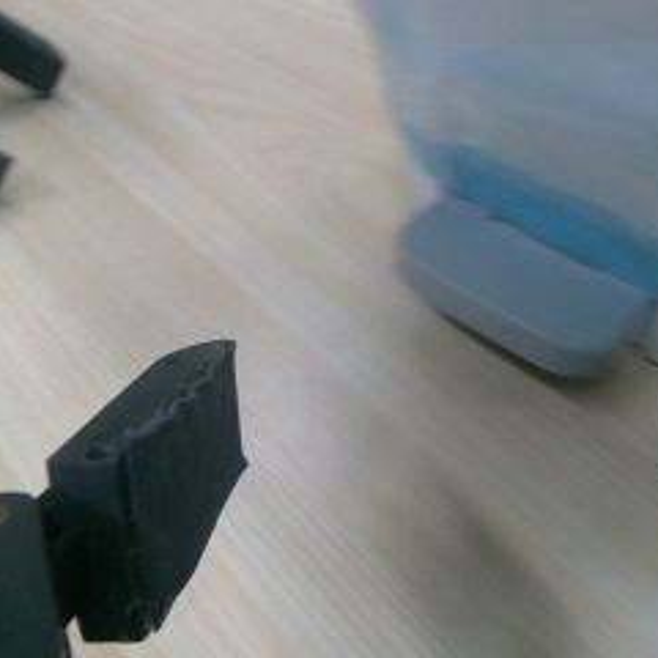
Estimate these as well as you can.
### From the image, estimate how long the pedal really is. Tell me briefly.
About 6.6 centimeters.

